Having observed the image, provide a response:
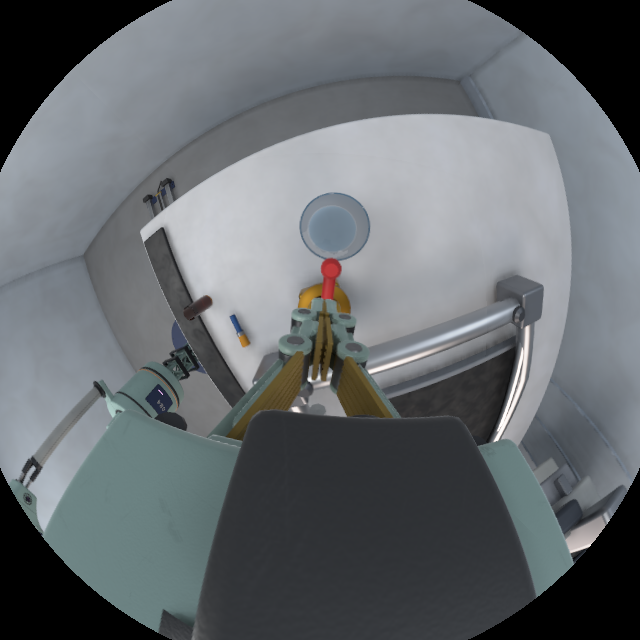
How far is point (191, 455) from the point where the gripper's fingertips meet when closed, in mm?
178

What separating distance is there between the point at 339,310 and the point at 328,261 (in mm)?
122

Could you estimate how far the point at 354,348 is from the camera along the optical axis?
0.423 feet

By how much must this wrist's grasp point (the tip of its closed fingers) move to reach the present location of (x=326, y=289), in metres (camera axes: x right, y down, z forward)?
(0.008, -0.049, 0.125)

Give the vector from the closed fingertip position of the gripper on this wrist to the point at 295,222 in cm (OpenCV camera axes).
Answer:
(-5.7, -21.9, 23.3)

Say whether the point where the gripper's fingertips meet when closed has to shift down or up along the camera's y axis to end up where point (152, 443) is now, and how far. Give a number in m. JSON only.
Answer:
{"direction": "down", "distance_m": 0.026}

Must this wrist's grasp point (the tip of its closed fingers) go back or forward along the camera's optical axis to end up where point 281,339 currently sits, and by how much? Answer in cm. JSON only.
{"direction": "back", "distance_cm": 7.7}

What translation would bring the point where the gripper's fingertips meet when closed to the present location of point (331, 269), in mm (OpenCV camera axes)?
(14, -74, 97)

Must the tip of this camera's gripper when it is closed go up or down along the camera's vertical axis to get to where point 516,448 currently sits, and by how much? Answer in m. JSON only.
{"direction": "down", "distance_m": 0.037}

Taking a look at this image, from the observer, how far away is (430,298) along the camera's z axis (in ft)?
1.631

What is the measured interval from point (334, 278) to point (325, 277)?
0.014m

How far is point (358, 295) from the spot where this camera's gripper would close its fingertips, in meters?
0.315

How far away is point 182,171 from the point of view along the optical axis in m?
1.054

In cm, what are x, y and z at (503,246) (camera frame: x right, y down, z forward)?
(52.8, -21.1, 42.4)

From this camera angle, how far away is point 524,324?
382 mm

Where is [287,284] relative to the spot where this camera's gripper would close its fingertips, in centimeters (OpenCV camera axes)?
(-7.9, -8.5, 29.1)

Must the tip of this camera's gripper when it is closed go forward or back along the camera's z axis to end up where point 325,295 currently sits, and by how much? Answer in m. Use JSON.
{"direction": "forward", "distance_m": 0.129}

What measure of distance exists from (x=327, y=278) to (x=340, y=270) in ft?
0.076

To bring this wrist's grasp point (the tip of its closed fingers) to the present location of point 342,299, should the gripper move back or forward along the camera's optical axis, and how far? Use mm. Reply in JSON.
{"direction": "forward", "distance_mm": 215}

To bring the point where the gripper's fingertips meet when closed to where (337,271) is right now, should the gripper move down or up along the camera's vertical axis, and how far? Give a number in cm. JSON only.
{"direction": "up", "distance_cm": 7.2}
